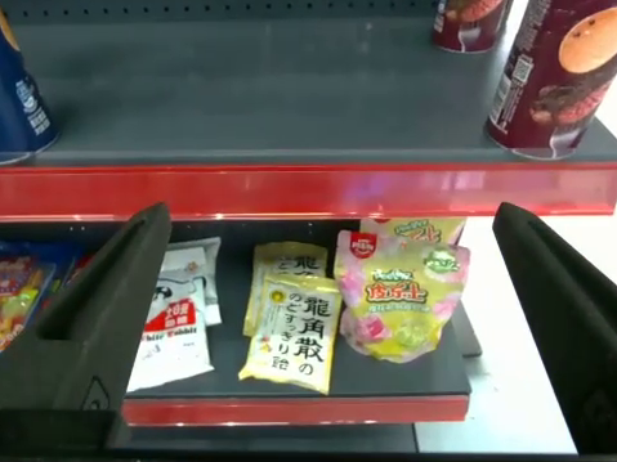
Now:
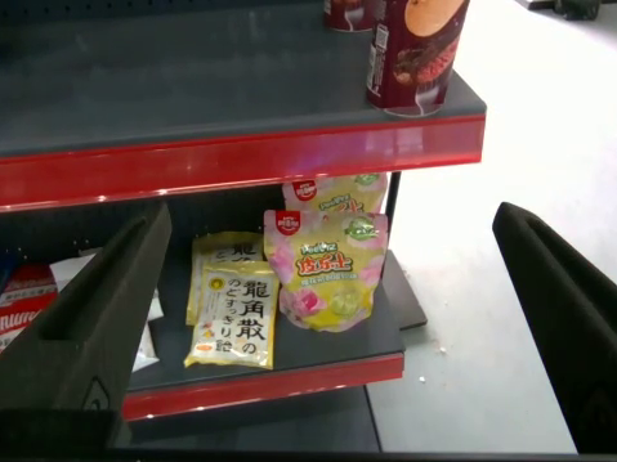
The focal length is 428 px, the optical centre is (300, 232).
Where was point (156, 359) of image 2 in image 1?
[211, 367]
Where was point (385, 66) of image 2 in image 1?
[521, 101]
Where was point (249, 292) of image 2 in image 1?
[309, 309]
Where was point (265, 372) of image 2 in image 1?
[320, 396]
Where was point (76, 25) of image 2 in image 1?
[173, 27]
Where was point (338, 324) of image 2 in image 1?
[400, 355]
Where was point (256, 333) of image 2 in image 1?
[315, 354]
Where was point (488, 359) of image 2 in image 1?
[548, 404]
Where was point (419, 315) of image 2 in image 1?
[473, 346]
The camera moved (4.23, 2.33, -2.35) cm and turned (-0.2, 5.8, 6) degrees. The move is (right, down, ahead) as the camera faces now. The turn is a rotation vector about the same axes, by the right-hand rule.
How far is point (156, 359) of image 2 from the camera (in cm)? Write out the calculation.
Match in image 1: (211, 367)
Lens distortion: small
Without the rotation = (211, 367) rotated by (0.2, -5.8, -6) degrees = (180, 380)
Shift in x = 180 − 156 = 24 px
Pixels from centre = 180 − 300 = -120 px
Depth = (focal length × move right − pixels from centre × move ahead) / shift = (428 × 4.23 − (-120) × (-2.35)) / 24 = (1810.44 − 282) / 24 = 1528.44 / 24 = 63.7 cm
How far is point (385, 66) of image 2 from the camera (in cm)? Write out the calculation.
Match in image 1: (521, 101)
Lens distortion: small
Without the rotation = (521, 101) rotated by (0.2, -5.8, -6) degrees = (455, 86)
Shift in x = 455 − 385 = 70 px
Pixels from centre = 455 − 300 = 155 px
Depth = (focal length × move right − pixels from centre × move ahead) / shift = (428 × 4.23 − 155 × (-2.35)) / 70 = (1810.44 − (-364.25)) / 70 = 2174.69 / 70 = 31.1 cm
